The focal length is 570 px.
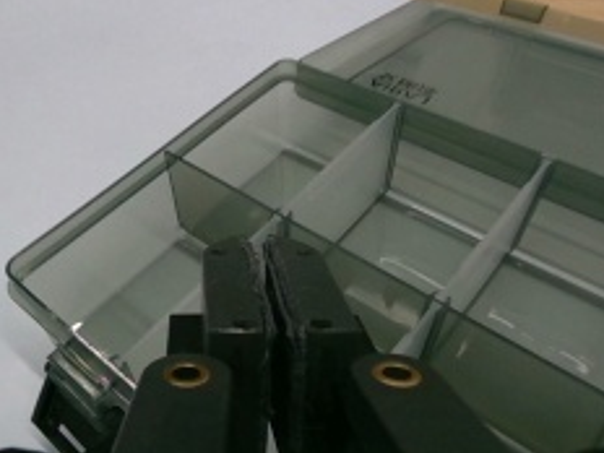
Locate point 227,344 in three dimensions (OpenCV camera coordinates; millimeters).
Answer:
(-10, 16, 76)

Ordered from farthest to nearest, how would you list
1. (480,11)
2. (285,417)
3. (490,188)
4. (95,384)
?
(480,11)
(490,188)
(95,384)
(285,417)

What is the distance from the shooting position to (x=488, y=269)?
0.186 m

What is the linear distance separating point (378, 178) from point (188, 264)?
0.075m

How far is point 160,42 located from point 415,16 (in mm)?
132

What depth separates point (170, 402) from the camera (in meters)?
0.062

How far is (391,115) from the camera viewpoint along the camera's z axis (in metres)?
0.192

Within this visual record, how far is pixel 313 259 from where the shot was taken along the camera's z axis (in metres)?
0.100

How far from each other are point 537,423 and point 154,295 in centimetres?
11.8

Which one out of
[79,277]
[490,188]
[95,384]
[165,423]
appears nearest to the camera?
[165,423]

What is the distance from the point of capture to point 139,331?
18.0 cm

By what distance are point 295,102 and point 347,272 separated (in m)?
0.093

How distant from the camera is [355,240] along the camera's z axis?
209 millimetres

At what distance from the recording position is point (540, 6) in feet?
0.972

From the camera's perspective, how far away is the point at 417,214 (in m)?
0.218

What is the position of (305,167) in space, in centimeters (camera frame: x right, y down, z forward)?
(0.1, -2.4, 23.5)

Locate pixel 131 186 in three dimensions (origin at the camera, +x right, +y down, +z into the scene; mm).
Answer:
(-54, -13, 172)

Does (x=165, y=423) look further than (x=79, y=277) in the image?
No

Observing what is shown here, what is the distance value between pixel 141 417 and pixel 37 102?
0.254m

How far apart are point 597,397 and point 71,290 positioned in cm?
13.7

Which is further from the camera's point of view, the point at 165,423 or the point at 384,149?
the point at 384,149

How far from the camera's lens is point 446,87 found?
0.855ft

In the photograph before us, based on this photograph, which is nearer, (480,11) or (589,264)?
(589,264)
